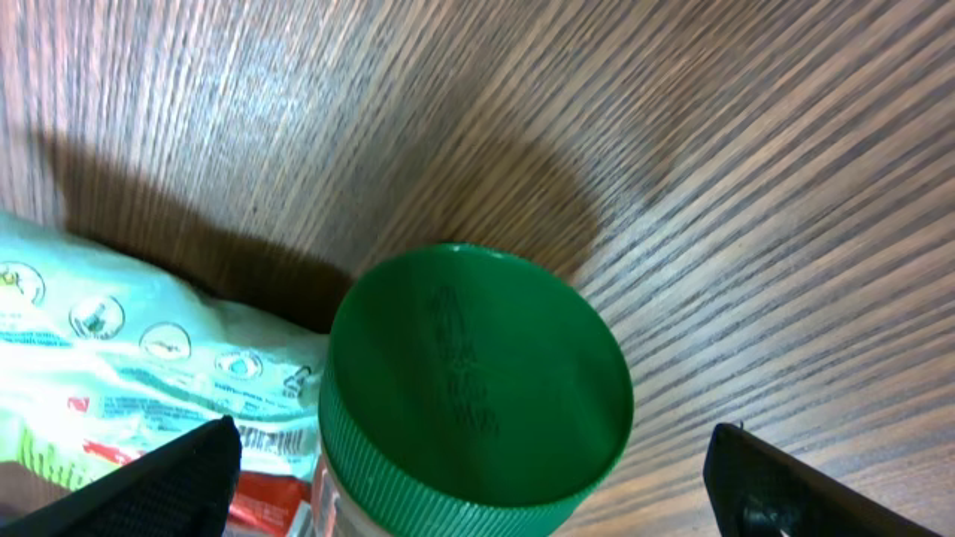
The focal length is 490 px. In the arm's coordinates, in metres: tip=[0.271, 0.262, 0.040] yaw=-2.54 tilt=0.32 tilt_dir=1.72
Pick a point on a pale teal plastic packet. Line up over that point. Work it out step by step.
Pale teal plastic packet: pixel (138, 358)
Where the gripper would land: (471, 444)
Gap right in the picture ≈ -0.096 m
Gap up in the picture ≈ -0.016 m (measured parallel to the ground, though from here the point appears above the landing spot)
Picture right, in the arm's axes = (cos(yaw), sin(yaw)) = (cos(-2.54), sin(-2.54)) = (-0.824, -0.566)
Picture up, in the arm's axes = (-sin(yaw), cos(yaw)) = (0.566, -0.824)
Move = gap right · picture right + gap up · picture up = -0.096 · (-0.824, -0.566) + (-0.016) · (0.566, -0.824) = (0.070, 0.068) m
New position = tip + move = (0.271, 0.262) + (0.070, 0.068) = (0.341, 0.330) m
Length of the move = √(0.070² + 0.068²) = 0.098 m
Lined up to begin with (within 0.02 m)? 0.098 ≥ 0.02, so no
